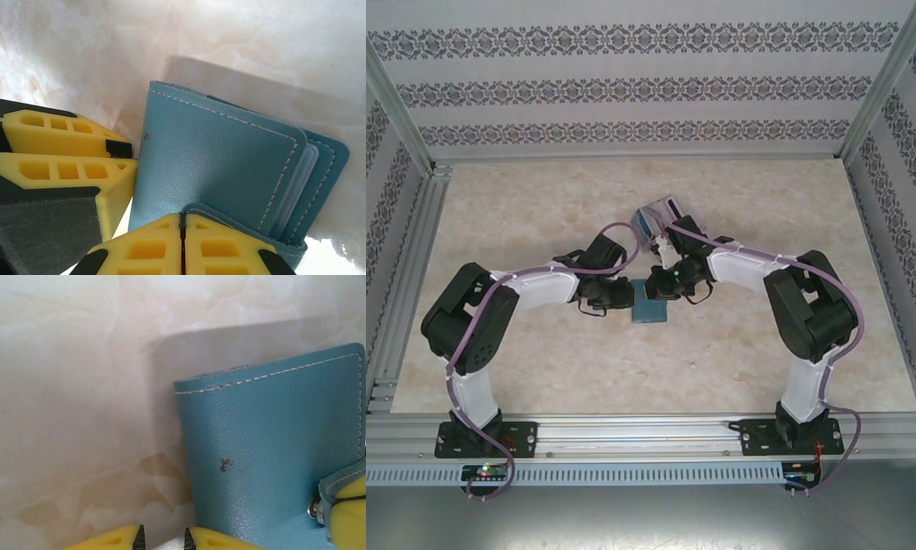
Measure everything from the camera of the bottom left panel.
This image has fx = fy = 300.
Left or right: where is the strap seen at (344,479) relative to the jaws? It's right for the strap seen at (344,479).
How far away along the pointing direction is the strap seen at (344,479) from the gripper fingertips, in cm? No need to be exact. 1 cm along the approach axis.
